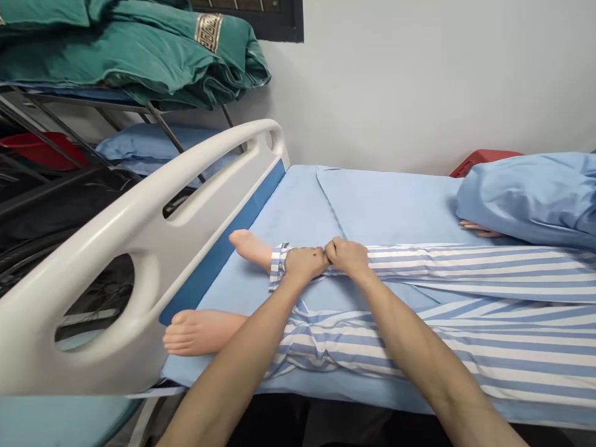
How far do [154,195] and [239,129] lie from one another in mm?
322

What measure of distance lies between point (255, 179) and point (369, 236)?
405mm

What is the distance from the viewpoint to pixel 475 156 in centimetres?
93.7

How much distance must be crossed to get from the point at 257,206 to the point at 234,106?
814 mm

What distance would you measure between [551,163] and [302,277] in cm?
66.1

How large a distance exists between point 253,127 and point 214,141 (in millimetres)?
165

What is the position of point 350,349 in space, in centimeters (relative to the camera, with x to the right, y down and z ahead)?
(8.3, 25.9, 28.7)

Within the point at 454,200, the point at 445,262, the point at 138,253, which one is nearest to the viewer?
the point at 138,253

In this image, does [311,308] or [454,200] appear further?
[454,200]

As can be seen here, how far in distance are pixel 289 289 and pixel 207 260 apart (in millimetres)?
209

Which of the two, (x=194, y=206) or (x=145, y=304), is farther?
(x=194, y=206)

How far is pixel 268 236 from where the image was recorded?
580mm

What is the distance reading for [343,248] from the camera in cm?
38.3

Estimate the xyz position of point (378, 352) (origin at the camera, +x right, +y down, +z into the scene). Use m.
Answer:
(0.123, 0.262, 0.276)

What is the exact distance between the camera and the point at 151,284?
0.35 metres

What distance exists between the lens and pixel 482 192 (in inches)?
17.52

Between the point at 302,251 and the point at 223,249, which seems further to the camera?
the point at 223,249

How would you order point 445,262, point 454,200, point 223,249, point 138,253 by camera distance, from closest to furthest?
point 138,253
point 445,262
point 223,249
point 454,200

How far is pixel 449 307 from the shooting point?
378mm

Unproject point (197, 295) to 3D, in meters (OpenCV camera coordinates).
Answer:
(-0.198, 0.194, 0.443)

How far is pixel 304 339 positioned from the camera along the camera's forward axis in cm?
31.4

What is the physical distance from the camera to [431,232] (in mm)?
550

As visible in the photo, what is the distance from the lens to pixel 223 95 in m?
0.89
